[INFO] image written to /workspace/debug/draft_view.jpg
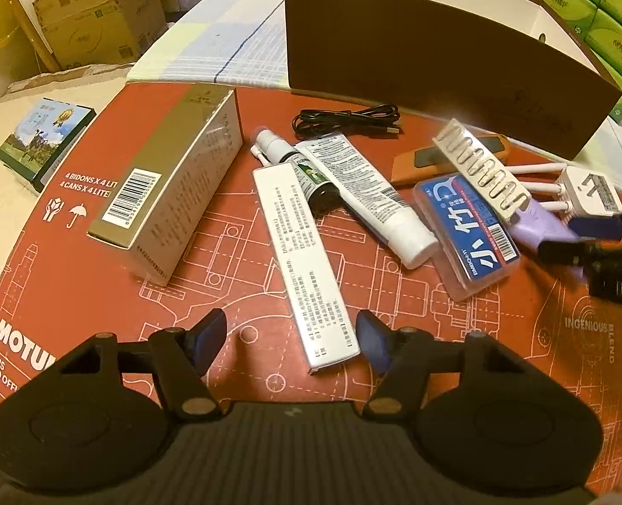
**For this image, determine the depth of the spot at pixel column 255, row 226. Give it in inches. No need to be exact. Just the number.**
9

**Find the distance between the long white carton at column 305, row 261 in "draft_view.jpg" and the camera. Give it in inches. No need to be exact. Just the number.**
7

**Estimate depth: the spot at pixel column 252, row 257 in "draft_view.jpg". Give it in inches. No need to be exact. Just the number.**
8

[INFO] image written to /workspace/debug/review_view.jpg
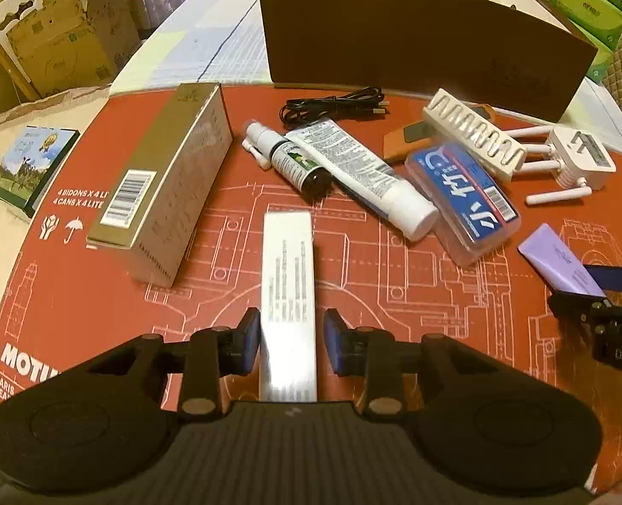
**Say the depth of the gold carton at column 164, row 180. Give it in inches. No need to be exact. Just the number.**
6

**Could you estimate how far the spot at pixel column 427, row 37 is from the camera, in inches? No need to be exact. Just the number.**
9

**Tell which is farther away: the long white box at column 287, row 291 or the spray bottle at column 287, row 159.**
spray bottle

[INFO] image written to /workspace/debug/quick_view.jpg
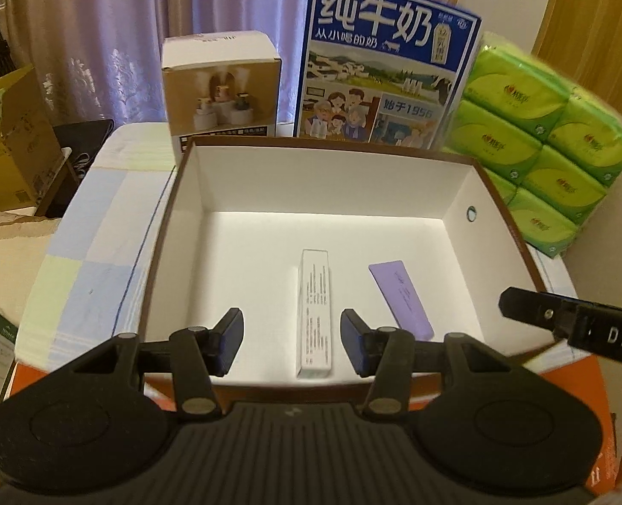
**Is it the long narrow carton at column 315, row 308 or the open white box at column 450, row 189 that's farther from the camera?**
open white box

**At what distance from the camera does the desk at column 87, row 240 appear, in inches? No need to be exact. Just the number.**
13

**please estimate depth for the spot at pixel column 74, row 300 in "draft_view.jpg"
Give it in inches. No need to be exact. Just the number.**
7

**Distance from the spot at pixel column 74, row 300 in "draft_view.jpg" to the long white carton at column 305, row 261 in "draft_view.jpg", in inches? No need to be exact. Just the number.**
7

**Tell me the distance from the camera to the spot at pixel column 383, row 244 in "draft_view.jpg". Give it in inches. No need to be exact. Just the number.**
9

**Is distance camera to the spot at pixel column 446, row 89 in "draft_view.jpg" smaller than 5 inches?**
no

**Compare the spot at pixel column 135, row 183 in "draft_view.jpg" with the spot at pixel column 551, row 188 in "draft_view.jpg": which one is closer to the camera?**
spot at pixel column 135, row 183 in "draft_view.jpg"

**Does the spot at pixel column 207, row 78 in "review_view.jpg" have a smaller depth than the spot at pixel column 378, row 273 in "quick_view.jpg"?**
yes

